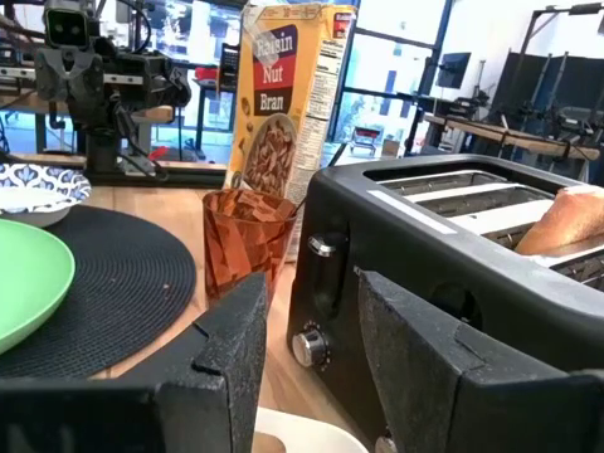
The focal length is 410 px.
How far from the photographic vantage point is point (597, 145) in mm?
3494

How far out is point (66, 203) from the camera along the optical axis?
0.51m

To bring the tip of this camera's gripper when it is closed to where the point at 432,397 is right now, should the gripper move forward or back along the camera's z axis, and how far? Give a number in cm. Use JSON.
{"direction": "back", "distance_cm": 4.2}

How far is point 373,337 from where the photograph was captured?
0.09 metres

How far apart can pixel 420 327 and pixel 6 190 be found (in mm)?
639

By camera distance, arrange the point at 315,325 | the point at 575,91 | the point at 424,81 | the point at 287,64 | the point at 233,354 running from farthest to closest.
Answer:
1. the point at 424,81
2. the point at 575,91
3. the point at 287,64
4. the point at 315,325
5. the point at 233,354

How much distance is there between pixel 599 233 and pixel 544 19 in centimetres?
529.3

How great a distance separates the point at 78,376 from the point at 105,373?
0.71 inches

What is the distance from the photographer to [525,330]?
0.604 feet

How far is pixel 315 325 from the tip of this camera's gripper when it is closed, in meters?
0.23

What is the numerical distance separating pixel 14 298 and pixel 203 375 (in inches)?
14.34

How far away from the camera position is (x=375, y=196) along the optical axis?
0.28 metres

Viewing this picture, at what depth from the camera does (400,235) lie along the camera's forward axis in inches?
9.60

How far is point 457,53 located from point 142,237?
502.5 centimetres

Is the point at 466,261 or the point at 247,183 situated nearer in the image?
the point at 466,261

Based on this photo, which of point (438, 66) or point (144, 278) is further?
point (438, 66)

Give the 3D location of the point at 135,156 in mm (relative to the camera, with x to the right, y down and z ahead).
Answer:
(-295, -123, 709)

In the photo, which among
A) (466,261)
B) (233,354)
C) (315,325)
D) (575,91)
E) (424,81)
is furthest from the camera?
(424,81)

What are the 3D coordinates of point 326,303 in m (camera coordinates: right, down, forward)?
(0.018, 0.059, 0.316)

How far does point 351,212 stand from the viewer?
28.0 centimetres

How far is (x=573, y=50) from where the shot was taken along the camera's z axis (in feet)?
14.28

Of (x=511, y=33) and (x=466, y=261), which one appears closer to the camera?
(x=466, y=261)

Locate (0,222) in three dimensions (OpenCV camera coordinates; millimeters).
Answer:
(-304, -4, 396)

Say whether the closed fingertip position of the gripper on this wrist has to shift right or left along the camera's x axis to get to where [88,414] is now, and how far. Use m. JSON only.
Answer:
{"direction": "left", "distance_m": 0.023}

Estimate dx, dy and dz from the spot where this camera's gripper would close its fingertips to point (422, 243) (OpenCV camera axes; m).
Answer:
(0.061, -0.008, 0.122)

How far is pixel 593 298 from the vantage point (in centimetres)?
18.7

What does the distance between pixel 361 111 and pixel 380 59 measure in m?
0.61
